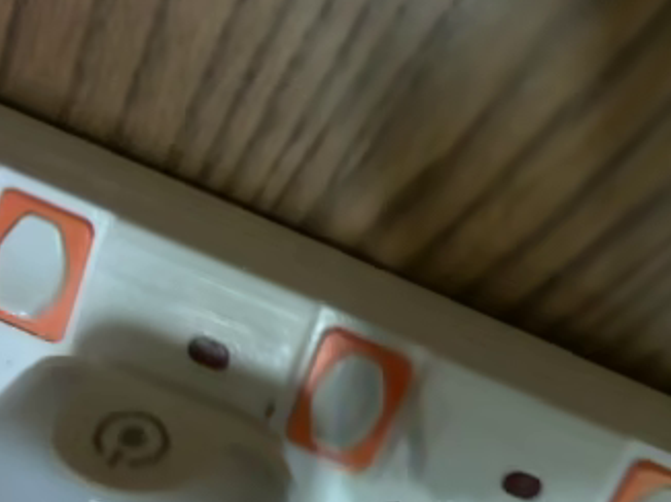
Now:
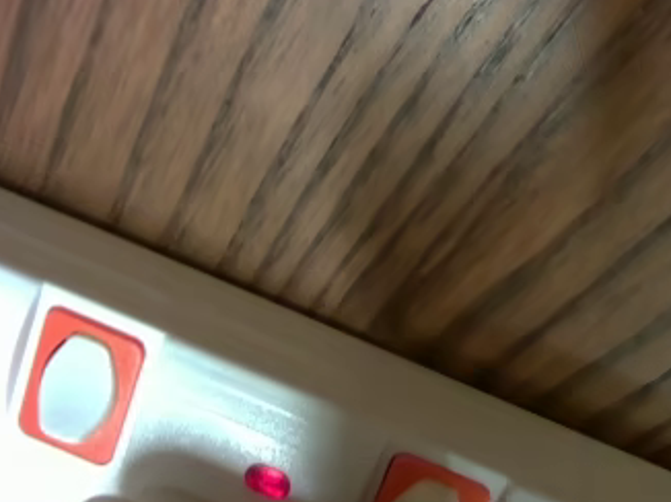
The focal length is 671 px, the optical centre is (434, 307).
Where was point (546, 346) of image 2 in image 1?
[466, 238]
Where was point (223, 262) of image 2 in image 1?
[168, 162]
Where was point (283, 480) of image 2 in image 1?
[222, 352]
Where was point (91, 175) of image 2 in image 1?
[40, 79]
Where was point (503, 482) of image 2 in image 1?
[425, 356]
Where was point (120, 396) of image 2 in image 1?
[71, 273]
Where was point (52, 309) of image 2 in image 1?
[5, 191]
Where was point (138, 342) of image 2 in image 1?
[88, 222]
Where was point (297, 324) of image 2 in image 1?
[237, 217]
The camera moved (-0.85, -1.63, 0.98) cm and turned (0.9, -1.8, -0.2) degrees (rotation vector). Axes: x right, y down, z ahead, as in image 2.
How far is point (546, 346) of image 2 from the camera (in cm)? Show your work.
Same point in image 1: (466, 238)
Lens distortion: small
With the camera's turn undone = (466, 238) rotated by (-0.9, 1.8, 0.2) degrees = (487, 249)
Disparity in y = 249 − 346 = -97 px
Pixels from centre = 249 − 307 = -58 px
Depth = (focal length × move down − pixels from centre × move ahead) / disparity = (671 × (-1.63) − (-58) × 0.98) / (-97) = (-1093.73 − (-56.84)) / (-97) = -1036.89 / (-97) = 10.7 cm
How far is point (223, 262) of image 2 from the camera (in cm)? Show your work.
Same point in image 1: (168, 162)
Lens distortion: small
With the camera's turn undone = (168, 162) rotated by (-0.9, 1.8, 0.2) degrees = (193, 174)
Disparity in y = 174 − 262 = -88 px
Pixels from centre = 174 − 307 = -133 px
Depth = (focal length × move down − pixels from centre × move ahead) / disparity = (671 × (-1.63) − (-133) × 0.98) / (-88) = (-1093.73 − (-130.34)) / (-88) = -963.39 / (-88) = 10.9 cm
